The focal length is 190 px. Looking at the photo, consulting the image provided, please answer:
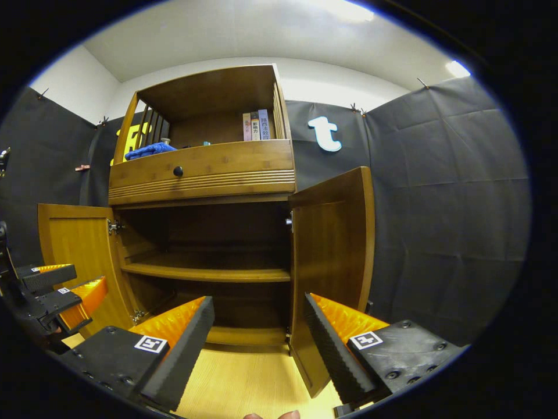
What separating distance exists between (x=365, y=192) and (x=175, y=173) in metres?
0.417

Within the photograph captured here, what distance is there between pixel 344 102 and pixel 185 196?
53.87 inches

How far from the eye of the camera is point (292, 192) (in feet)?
1.451

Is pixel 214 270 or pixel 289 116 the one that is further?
pixel 289 116

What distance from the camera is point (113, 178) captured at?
38.9 centimetres

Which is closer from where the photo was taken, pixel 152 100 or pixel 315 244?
pixel 315 244

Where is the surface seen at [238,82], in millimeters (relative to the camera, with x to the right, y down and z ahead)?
(-143, -587, 579)

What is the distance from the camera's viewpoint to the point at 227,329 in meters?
0.516

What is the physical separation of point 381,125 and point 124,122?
1394mm

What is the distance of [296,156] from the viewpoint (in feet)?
3.361

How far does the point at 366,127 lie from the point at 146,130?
1.346 meters

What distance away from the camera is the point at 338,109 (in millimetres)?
1112

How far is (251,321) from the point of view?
0.584 m

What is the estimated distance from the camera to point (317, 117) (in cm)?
107.9

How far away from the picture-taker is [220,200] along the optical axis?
0.432 m

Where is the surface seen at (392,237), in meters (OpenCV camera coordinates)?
(0.675, 0.175, 0.939)

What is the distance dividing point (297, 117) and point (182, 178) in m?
0.942

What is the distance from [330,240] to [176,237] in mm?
788

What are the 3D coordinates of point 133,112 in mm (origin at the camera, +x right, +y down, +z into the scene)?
(-536, -440, 455)

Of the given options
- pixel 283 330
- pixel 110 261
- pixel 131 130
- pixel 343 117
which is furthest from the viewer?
pixel 343 117

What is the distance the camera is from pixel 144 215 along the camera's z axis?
1.914 ft

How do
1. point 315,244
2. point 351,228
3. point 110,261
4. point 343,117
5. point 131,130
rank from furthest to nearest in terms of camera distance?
1. point 343,117
2. point 131,130
3. point 110,261
4. point 315,244
5. point 351,228

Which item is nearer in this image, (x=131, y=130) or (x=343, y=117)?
(x=131, y=130)
